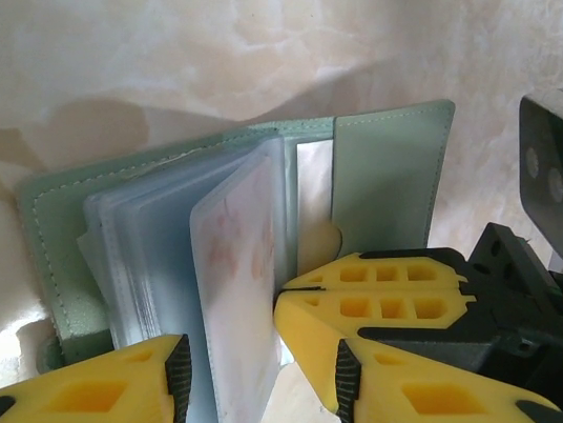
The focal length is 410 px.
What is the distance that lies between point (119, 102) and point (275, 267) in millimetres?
79

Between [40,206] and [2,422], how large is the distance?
53 mm

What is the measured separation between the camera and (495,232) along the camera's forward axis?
0.173 m

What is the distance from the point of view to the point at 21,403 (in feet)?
0.197

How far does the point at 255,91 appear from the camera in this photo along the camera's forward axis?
0.441ft

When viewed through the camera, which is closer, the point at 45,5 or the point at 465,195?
the point at 45,5

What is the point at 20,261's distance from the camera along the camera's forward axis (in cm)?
9.5

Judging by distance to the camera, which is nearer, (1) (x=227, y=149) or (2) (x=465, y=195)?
(1) (x=227, y=149)

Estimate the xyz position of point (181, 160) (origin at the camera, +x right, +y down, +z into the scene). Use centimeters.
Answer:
(-2.9, -1.5, 12.0)

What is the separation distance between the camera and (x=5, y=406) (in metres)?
0.059

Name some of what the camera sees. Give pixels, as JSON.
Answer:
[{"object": "clear sleeve", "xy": [238, 265]}]

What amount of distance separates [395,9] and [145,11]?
0.394 feet

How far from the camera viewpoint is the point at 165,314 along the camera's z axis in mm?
111

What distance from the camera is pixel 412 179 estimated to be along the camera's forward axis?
182 mm

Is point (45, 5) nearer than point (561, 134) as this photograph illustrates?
Yes

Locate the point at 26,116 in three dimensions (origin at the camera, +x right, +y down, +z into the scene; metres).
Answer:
(-0.057, -0.021, 0.089)

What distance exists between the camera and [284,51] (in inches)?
5.48

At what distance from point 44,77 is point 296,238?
10.1 centimetres
